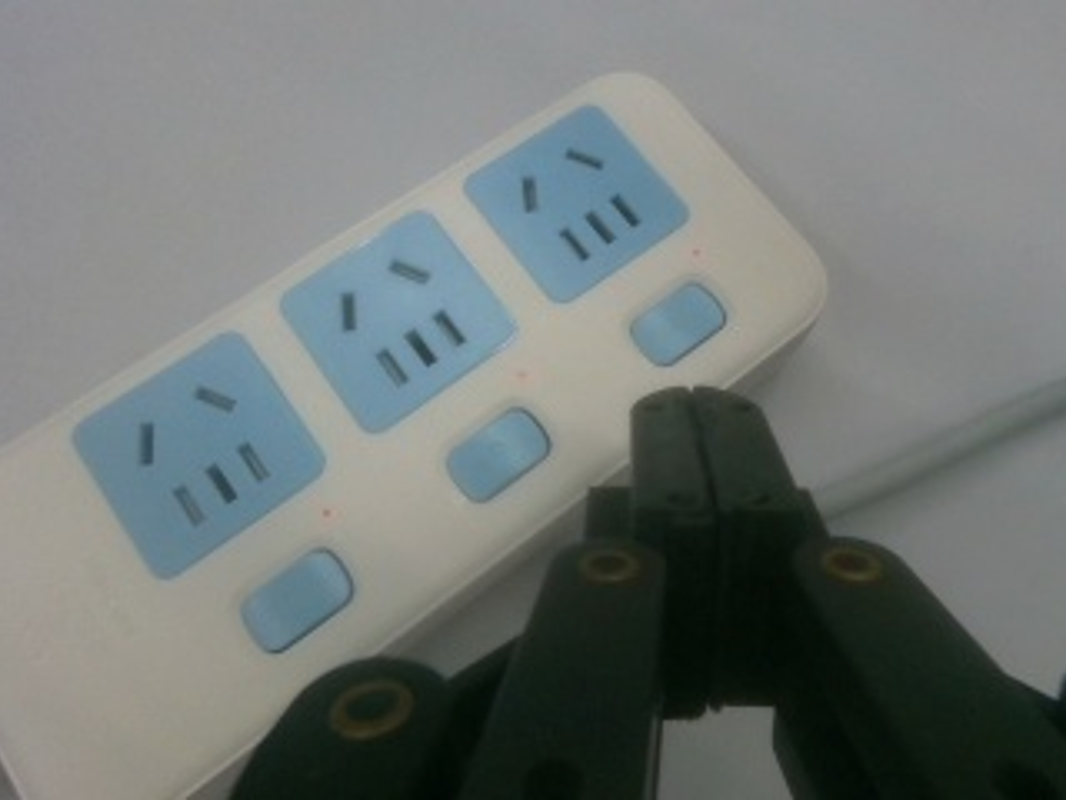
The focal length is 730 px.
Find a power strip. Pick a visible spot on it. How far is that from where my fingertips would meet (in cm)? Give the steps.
Where the fingertips would meet: at (682, 442), depth: about 11.2 cm
Power strip: at (244, 518), depth: about 12.6 cm
Ahead = object depth - fingertip depth = 12.6 - 11.2 = 1.4 cm
Right of the fingertips: about -7.5 cm
Down from the fingertips: about 1.4 cm
Distance = sqrt(ahead^2 + right^2 + down^2) = sqrt(1.4^2 + (-7.5)^2 + 1.4^2) = 7.8 cm
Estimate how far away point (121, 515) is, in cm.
12.5
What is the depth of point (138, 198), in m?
0.173
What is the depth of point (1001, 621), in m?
0.157
